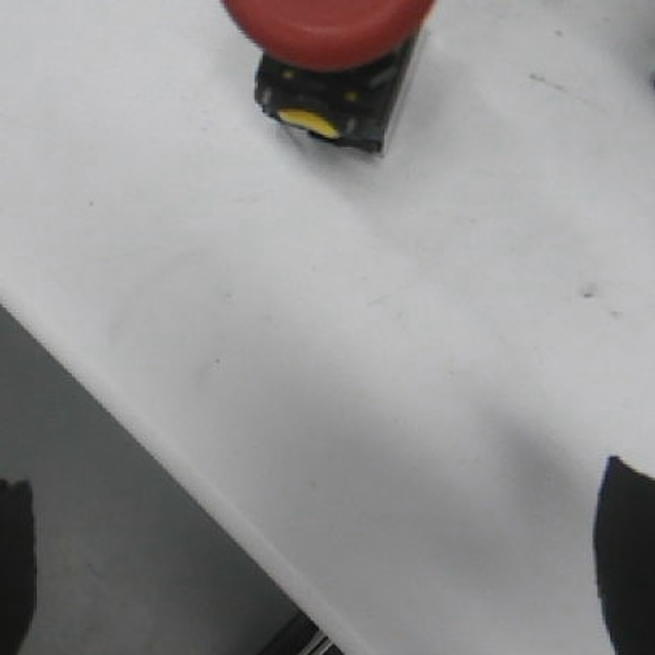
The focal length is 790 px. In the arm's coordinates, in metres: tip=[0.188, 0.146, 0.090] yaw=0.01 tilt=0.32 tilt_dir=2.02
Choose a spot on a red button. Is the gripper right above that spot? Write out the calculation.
Red button: at (324, 36)
Where the gripper would land: (354, 460)
Gap right in the picture ≈ -0.002 m
Gap up in the picture ≈ 0.082 m
Picture right, in the arm's axes = (cos(yaw), sin(yaw)) = (cos(0.01), sin(0.01)) = (1.000, 0.010)
Picture up, in the arm's axes = (-sin(yaw), cos(yaw)) = (-0.010, 1.000)
Move = gap right × picture right + gap up × picture up = -0.002 × (1.000, 0.010) + 0.082 × (-0.010, 1.000) = (-0.003, 0.082) m
New position = tip + move = (0.188, 0.146) + (-0.003, 0.082) = (0.185, 0.228) m
Distance to move = √((-0.003)² + 0.082²) = 0.082 m
Lined up (within 0.02 m)? 0.082 ≥ 0.02, so no
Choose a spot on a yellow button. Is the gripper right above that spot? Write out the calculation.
Yellow button: at (303, 119)
Where the gripper would land: (354, 460)
Gap right in the picture ≈ -0.011 m
Gap up in the picture ≈ 0.078 m
Picture right, in the arm's axes = (cos(yaw), sin(yaw)) = (cos(0.01), sin(0.01)) = (1.000, 0.010)
Picture up, in the arm's axes = (-sin(yaw), cos(yaw)) = (-0.010, 1.000)
Move = gap right × picture right + gap up × picture up = -0.011 × (1.000, 0.010) + 0.078 × (-0.010, 1.000) = (-0.012, 0.078) m
New position = tip + move = (0.188, 0.146) + (-0.012, 0.078) = (0.176, 0.224) m
Distance to move = √((-0.012)² + 0.078²) = 0.079 m
Lined up (within 0.02 m)? 0.079 ≥ 0.02, so no
